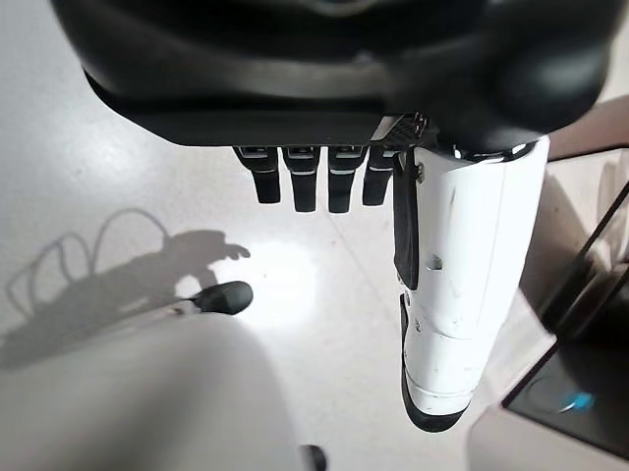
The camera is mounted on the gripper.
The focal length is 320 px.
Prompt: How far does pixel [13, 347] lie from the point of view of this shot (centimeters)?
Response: about 46.3 cm

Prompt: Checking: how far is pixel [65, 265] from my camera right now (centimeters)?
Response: about 49.2 cm

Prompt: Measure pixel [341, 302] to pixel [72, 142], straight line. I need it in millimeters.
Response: about 522 mm

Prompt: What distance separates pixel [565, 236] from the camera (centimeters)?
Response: about 95.9 cm

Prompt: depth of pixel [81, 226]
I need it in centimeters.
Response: about 49.7 cm

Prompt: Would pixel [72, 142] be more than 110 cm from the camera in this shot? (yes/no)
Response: no

